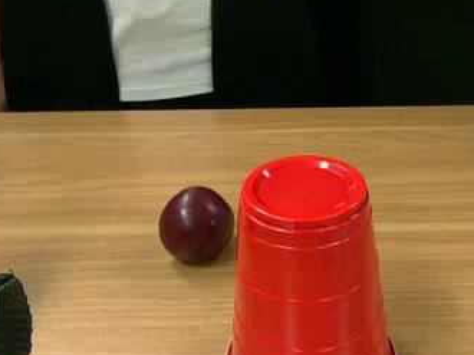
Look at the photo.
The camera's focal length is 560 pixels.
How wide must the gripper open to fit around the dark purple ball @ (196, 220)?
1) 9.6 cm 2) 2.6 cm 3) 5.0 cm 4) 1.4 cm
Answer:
3) 5.0 cm
